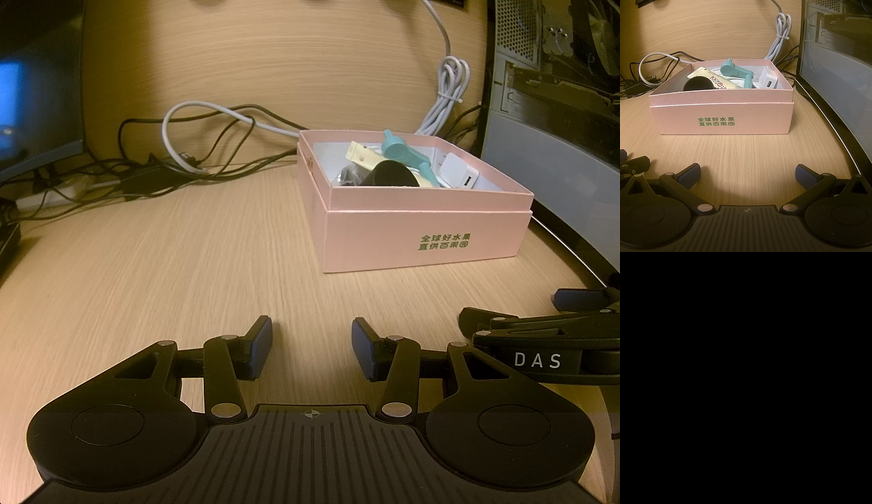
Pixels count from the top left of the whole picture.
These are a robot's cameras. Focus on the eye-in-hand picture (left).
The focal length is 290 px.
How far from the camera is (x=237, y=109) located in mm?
377

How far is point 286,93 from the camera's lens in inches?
14.74

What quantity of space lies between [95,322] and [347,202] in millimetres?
200

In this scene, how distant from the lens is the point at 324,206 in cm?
19.2

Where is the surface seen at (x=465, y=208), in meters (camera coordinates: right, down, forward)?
(0.119, -0.035, 0.198)

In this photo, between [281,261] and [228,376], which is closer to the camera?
[228,376]

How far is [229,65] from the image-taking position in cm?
33.8

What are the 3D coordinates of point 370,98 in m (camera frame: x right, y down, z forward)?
(0.092, -0.239, 0.389)

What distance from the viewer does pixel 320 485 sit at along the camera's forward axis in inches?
1.56

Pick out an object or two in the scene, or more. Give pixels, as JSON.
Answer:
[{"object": "computer case", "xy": [550, 77]}]

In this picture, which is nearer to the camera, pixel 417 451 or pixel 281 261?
pixel 417 451

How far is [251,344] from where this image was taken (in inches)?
3.96

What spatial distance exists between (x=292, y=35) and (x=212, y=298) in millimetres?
370

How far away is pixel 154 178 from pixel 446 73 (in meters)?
0.446

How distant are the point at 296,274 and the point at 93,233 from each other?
247 mm

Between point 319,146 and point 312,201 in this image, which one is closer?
point 312,201

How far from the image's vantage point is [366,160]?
0.849 feet

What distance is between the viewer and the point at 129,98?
0.335m
